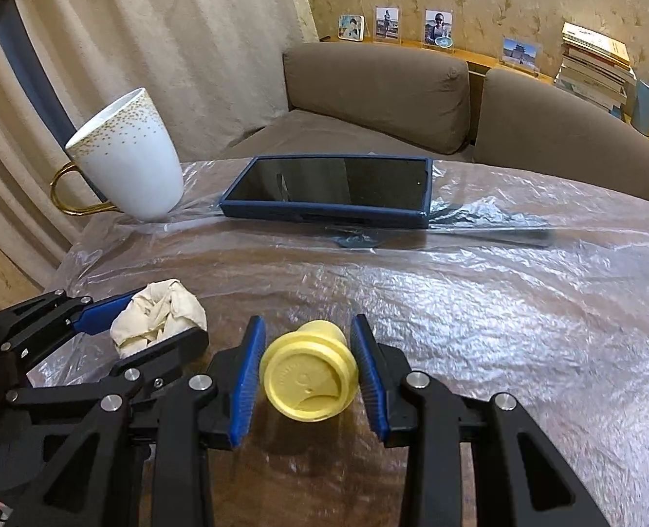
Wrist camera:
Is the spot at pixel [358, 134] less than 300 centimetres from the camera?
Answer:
Yes.
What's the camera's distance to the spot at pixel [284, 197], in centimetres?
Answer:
Estimated at 21.3 centimetres.
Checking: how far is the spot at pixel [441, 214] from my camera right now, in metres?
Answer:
I'd estimate 0.191 metres.
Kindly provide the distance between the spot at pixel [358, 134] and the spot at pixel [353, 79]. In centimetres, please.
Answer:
Looks like 23.6 centimetres.
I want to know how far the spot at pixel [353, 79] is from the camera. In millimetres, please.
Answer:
Somewhere near 1036 millimetres.
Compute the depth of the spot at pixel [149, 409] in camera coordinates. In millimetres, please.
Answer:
60 millimetres or so.
